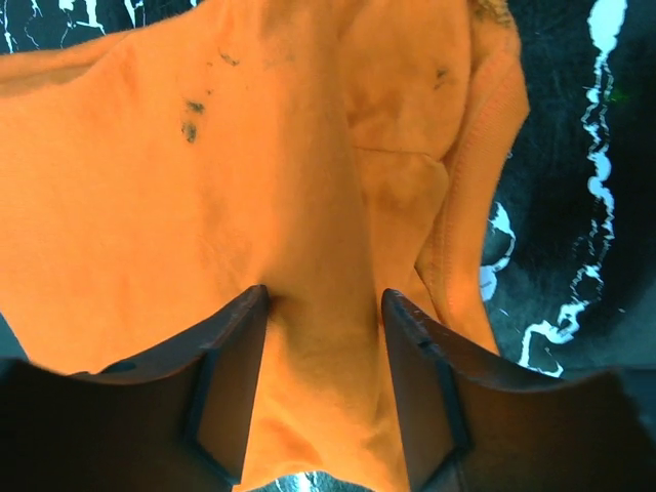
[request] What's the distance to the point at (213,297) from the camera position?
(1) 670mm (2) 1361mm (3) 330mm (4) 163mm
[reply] (4)
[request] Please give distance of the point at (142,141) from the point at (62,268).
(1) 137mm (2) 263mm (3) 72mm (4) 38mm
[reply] (3)
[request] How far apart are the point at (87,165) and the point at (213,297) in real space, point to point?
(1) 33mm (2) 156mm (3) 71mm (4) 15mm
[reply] (3)
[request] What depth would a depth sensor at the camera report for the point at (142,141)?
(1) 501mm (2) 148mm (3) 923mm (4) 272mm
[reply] (2)
